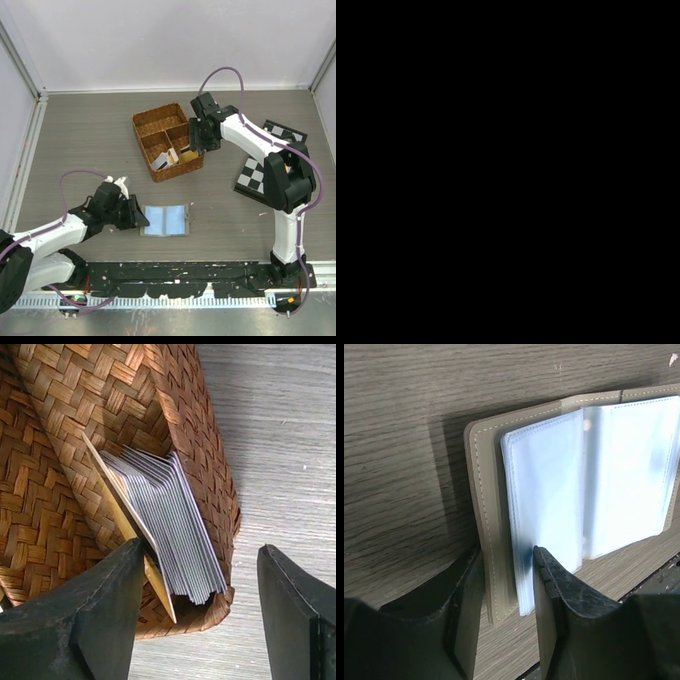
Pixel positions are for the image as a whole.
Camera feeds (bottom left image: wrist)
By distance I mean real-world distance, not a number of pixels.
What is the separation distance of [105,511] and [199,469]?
0.326 feet

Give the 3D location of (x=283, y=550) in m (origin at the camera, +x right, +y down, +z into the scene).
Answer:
(0.070, 0.024, 0.218)

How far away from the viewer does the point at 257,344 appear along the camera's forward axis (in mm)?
174

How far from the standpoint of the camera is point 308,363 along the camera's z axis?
0.173 m

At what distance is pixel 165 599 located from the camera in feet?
0.500

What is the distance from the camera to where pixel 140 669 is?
0.283m

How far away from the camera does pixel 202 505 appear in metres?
0.140

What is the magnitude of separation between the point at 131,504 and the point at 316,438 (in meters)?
0.106

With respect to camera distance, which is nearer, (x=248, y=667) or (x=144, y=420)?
(x=144, y=420)

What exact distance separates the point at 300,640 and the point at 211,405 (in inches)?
5.42

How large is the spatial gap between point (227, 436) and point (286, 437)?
0.103 feet

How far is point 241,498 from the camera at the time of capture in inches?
8.24

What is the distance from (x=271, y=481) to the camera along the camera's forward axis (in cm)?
20.2

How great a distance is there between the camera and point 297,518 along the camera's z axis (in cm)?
20.7

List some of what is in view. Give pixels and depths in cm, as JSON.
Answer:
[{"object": "wicker basket", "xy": [57, 402], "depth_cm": 20.5}]

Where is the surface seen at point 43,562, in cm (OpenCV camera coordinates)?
(-6.0, 2.5, 18.8)

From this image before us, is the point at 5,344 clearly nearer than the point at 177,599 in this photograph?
No

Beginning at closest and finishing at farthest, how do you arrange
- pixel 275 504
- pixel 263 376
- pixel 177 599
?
pixel 177 599, pixel 263 376, pixel 275 504
